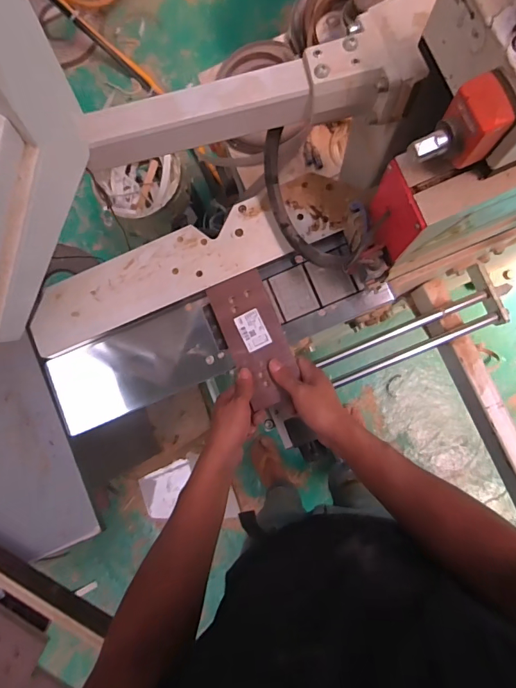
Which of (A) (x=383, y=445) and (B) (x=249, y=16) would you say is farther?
(B) (x=249, y=16)

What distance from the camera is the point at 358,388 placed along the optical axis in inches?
59.82

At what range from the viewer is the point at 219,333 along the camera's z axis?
656 mm

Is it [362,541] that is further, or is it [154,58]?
[154,58]

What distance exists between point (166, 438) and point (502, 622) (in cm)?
135.7

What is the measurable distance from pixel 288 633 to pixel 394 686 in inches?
3.06

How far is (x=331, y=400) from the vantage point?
56.3cm

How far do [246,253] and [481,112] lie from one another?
0.380 meters

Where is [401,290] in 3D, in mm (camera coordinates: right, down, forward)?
(299, -112, 833)

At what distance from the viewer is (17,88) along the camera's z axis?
315 millimetres

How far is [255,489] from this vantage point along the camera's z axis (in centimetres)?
156.4

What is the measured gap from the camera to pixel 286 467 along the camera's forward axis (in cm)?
153.1

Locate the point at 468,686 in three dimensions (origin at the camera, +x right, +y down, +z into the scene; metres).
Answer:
(0.129, 0.209, 0.244)

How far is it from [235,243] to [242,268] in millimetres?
42

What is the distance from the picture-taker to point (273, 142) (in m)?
0.565

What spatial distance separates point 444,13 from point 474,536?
1.662 ft

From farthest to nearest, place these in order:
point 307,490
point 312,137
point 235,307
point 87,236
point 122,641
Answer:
point 87,236 > point 307,490 > point 312,137 > point 235,307 > point 122,641

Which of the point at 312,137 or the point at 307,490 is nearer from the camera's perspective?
the point at 312,137

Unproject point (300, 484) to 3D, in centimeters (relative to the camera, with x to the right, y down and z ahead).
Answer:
(16.0, 52.6, 149.8)

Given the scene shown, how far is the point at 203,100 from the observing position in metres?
0.475

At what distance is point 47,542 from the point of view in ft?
2.209

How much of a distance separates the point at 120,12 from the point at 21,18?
6.079 feet

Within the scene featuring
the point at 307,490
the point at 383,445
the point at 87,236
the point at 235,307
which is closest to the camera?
the point at 383,445
